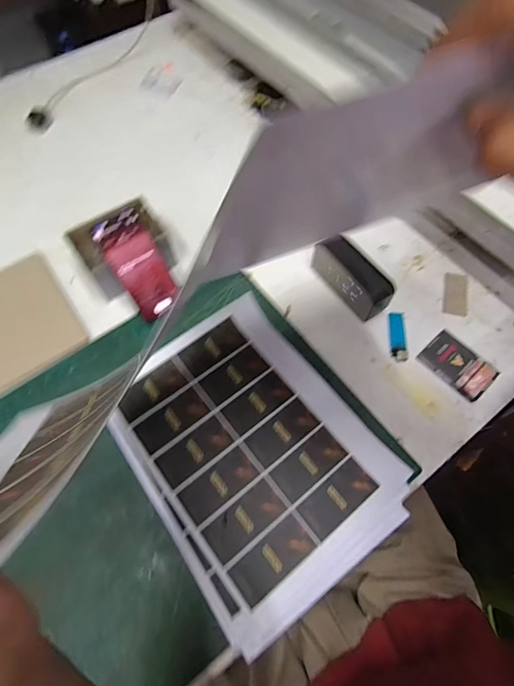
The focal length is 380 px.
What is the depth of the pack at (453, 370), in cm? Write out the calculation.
Endpoints: (429, 343), (487, 389)
True size ≈ 10.9 cm
Size in the image = √((487 − 429)² + (389 − 343)²) = 74 px
Depth = focal length × true size / size in the image = 380 × 10.9 / 74 = 56.0 cm
